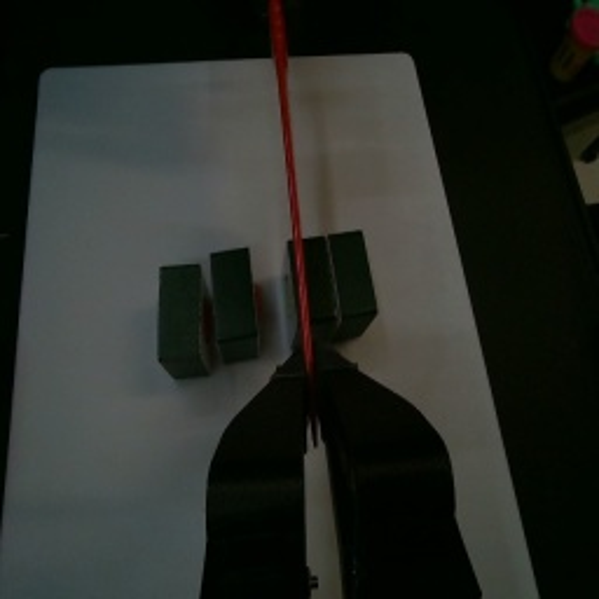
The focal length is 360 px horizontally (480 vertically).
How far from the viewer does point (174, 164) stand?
237 millimetres

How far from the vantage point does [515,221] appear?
0.781 feet

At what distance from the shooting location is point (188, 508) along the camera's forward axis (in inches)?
6.96

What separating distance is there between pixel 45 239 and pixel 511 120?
32.3cm

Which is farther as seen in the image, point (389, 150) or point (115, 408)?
point (389, 150)

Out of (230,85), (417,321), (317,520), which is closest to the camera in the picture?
(317,520)

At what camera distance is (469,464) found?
190mm

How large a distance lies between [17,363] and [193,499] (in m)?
0.112

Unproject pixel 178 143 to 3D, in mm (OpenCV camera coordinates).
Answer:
(-82, -79, 242)

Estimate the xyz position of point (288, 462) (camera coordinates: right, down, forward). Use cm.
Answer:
(-0.3, 2.5, 7.4)

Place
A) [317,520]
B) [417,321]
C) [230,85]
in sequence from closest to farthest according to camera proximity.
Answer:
[317,520], [417,321], [230,85]

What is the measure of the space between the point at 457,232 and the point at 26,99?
298 millimetres

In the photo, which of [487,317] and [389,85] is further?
[389,85]

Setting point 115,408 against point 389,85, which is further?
point 389,85

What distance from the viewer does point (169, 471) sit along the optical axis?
0.181 meters

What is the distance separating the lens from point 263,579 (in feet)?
0.216

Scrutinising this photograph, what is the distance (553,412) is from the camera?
0.658ft

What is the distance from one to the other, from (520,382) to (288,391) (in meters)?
0.168

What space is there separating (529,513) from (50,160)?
12.72 inches

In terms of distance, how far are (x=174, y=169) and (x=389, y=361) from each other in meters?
0.164

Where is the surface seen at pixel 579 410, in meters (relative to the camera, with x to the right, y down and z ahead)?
(0.157, 0.047, 0.202)

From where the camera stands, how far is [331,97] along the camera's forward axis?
26.1cm

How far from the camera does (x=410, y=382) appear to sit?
0.661ft
